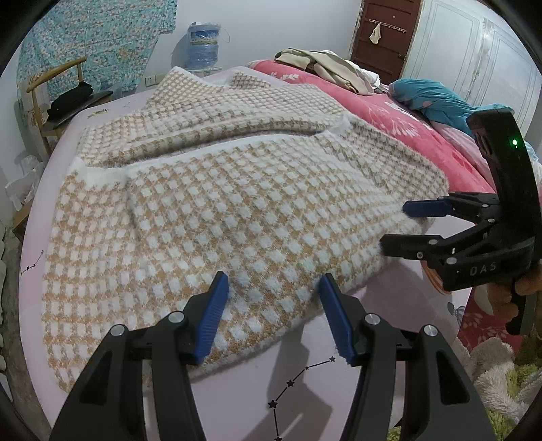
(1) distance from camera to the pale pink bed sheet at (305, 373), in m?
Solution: Approximately 0.105 m.
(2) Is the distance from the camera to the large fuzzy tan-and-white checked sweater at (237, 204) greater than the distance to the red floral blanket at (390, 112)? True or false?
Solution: False.
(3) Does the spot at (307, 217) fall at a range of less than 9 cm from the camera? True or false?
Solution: False.
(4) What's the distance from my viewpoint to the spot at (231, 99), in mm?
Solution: The camera is 265 mm from the spot at (231, 99).
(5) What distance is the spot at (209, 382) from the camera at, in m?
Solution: Maybe 0.093 m.
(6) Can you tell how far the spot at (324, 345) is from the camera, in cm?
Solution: I'd say 11.8 cm.
